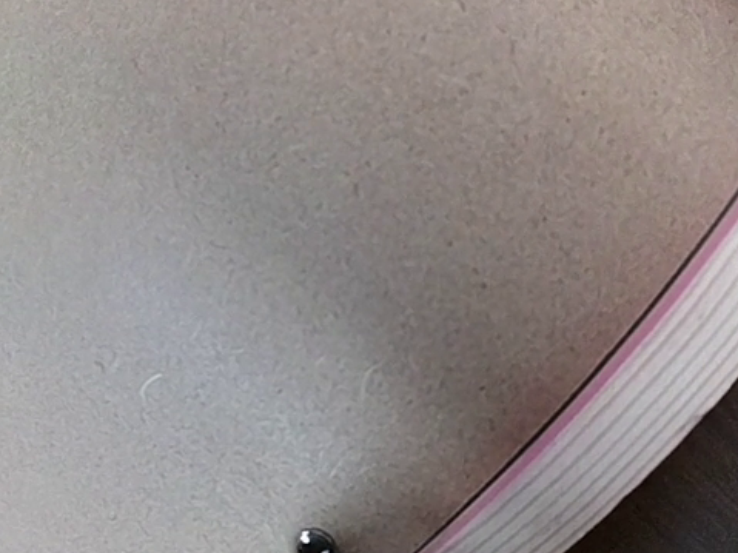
pixel (737, 339) depth from viewpoint = 6.1 centimeters
pixel (322, 184) → pixel (737, 339) length = 6.8 centimeters
pixel (714, 10) distance from viewpoint = 6.3 centimeters
